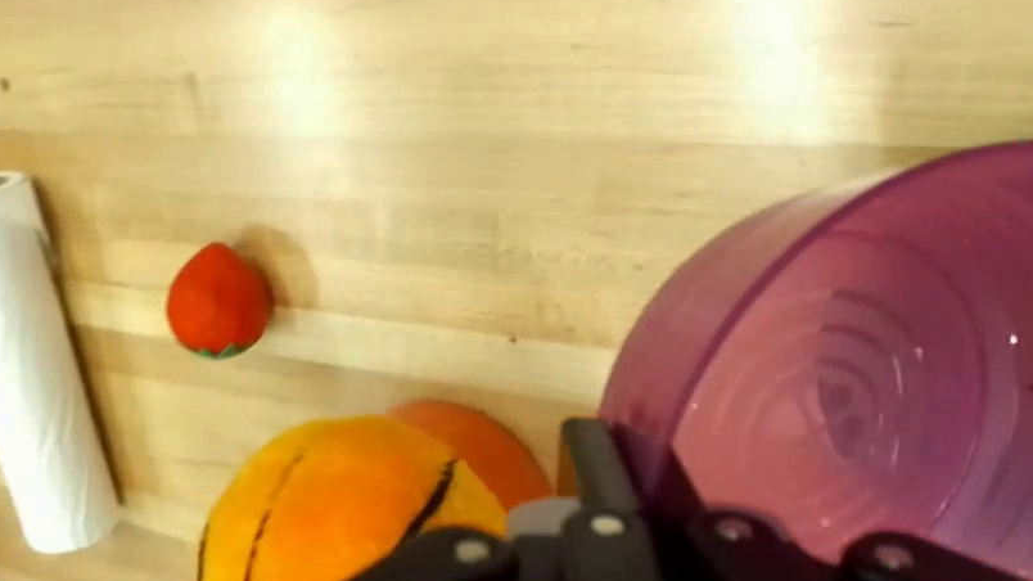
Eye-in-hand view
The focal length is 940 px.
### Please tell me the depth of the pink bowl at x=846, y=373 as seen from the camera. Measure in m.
0.207 m.

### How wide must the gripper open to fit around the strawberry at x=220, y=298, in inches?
1.7 in.

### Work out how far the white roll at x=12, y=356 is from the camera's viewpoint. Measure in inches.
19.0 in.

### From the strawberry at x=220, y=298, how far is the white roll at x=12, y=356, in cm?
15.1 cm.

